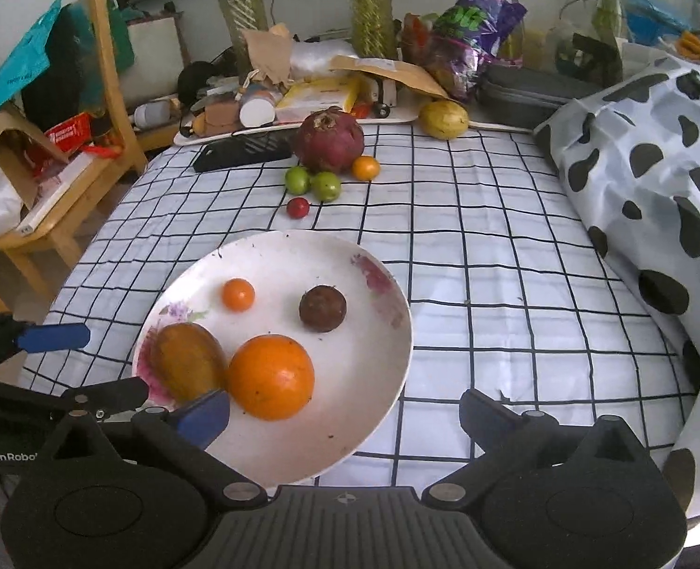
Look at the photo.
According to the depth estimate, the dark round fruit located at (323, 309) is 23.9 centimeters from the camera.
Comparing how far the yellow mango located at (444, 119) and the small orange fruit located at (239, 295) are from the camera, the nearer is the small orange fruit.
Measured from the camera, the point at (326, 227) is 33.4 centimeters away.
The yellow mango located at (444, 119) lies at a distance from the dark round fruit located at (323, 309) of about 30.1 centimeters.
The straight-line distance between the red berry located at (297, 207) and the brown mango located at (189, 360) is 19.0 centimeters.
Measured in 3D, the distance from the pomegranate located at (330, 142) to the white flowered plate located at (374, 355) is 23.0 centimeters.
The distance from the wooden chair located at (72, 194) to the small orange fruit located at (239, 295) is 68.9 centimeters.
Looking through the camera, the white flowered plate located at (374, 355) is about 23.0 centimeters away.
